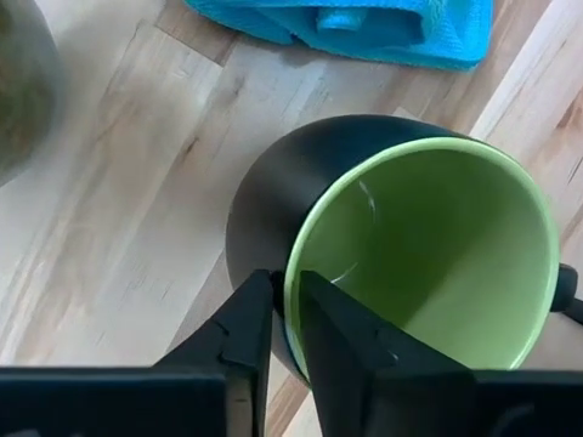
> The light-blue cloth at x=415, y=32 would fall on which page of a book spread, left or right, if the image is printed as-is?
right
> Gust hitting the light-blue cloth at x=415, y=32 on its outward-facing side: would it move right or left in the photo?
left
